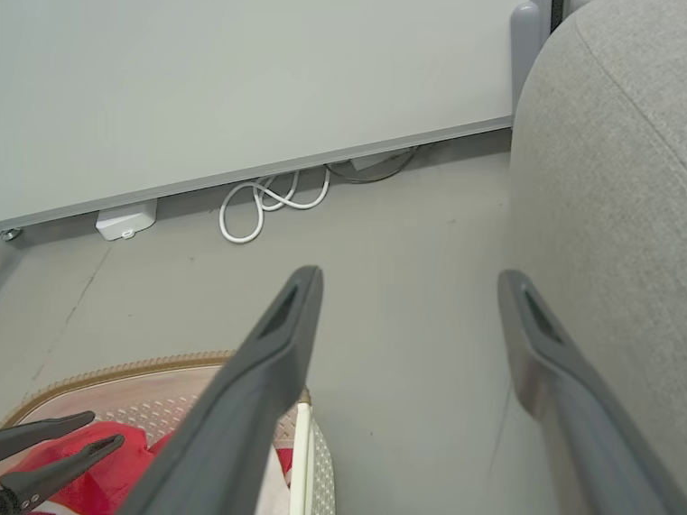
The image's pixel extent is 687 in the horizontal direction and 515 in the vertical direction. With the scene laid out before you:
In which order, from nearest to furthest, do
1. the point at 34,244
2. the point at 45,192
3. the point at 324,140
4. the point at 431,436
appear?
1. the point at 431,436
2. the point at 324,140
3. the point at 45,192
4. the point at 34,244

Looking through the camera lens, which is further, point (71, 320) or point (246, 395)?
point (71, 320)

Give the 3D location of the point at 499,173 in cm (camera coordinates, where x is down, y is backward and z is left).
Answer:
(-13.8, -69.1, -25.4)

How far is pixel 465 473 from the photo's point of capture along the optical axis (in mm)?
413

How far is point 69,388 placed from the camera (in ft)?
1.392

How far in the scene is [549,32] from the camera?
1.861 feet

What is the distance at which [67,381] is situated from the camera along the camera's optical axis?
16.67 inches

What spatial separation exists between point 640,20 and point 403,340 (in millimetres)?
403

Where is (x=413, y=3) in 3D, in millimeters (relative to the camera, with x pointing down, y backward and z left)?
(-326, -550, -89)

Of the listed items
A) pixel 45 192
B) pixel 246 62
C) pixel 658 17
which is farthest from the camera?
pixel 45 192

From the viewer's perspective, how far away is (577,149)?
0.758 ft

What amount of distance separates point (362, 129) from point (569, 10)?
33.2 cm

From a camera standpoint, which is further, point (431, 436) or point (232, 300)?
point (232, 300)

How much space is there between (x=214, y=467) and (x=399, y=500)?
414 millimetres

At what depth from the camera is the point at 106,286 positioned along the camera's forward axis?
30.05 inches

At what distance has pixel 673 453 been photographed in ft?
0.466

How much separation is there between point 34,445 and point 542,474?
1.405ft

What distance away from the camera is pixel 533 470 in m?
0.394

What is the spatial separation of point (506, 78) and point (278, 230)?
0.427 m

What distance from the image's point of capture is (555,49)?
29.2 centimetres

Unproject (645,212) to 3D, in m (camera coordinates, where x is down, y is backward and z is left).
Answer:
(-0.020, -0.171, -0.130)

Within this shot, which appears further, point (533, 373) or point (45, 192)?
point (45, 192)

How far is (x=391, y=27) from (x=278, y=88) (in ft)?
0.592
